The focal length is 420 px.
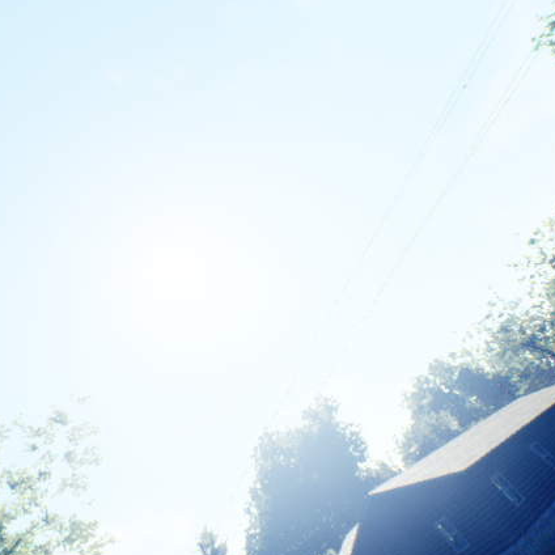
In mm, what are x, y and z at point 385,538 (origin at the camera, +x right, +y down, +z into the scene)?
(6249, 15554, 24352)

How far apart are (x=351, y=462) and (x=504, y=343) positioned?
106 ft

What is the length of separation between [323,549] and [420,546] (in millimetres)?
55654

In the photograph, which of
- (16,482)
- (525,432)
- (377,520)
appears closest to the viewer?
(16,482)

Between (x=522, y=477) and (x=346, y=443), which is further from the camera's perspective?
(x=346, y=443)

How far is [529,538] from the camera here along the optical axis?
19.8 m

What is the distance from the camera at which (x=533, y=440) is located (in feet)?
85.0

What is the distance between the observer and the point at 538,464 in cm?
2429

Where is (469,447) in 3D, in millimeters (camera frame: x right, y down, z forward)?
(11022, 10051, 25007)

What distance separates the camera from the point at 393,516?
23.8 m

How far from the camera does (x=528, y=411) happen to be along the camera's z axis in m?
28.4

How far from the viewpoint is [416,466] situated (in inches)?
1031

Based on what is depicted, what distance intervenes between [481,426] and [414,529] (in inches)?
457

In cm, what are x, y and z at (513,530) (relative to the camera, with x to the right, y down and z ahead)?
(1080, 1184, 1971)

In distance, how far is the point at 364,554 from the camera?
25.6 m

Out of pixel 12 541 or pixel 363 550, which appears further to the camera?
pixel 363 550

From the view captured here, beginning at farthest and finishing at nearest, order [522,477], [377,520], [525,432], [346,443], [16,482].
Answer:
1. [346,443]
2. [525,432]
3. [377,520]
4. [522,477]
5. [16,482]

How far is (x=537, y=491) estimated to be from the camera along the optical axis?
22.4 m

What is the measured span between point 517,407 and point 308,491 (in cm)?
4401

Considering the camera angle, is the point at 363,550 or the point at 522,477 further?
the point at 363,550

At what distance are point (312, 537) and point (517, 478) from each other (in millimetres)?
54661

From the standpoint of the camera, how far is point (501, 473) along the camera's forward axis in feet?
74.2

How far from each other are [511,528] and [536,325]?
56.0 meters
